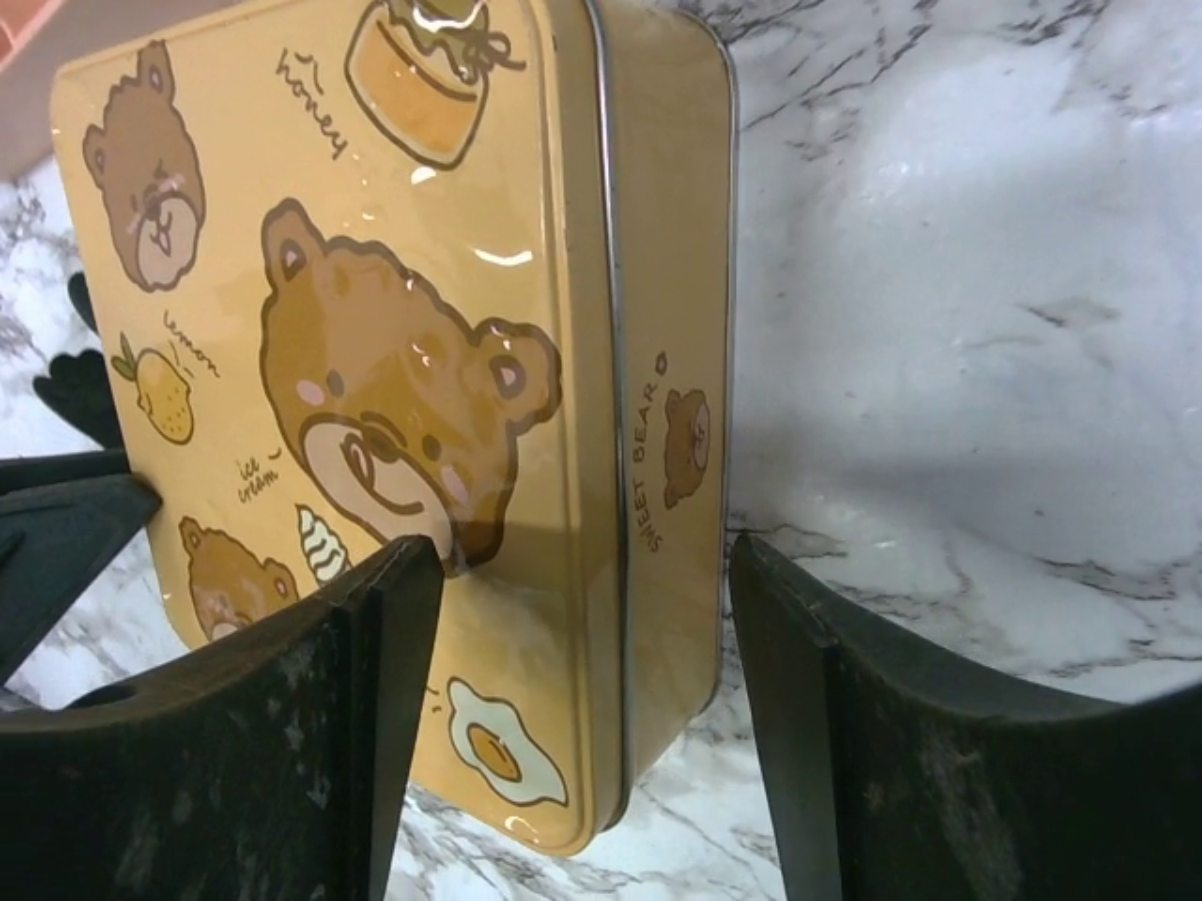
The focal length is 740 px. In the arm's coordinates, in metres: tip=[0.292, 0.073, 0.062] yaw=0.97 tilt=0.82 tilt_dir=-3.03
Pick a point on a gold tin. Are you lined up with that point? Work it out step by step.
Gold tin: pixel (406, 243)
Going straight down, the gripper lands at: (578, 552)
Offset right in the image ~ -0.025 m
Offset up in the image ~ 0.061 m
Image right, in the arm's axes = (cos(yaw), sin(yaw)) = (cos(0.97), sin(0.97)) = (0.565, 0.825)
Image up, in the arm's axes = (-sin(yaw), cos(yaw)) = (-0.825, 0.565)
Move = offset right * image right + offset up * image up = -0.025 * (0.565, 0.825) + 0.061 * (-0.825, 0.565) = (-0.064, 0.014) m
New position = tip + move = (0.292, 0.073) + (-0.064, 0.014) = (0.228, 0.087) m
Distance to move = sqrt((-0.064)**2 + 0.014**2) = 0.066 m
Lined up (within 0.02 m)? 0.066 >= 0.02, so no
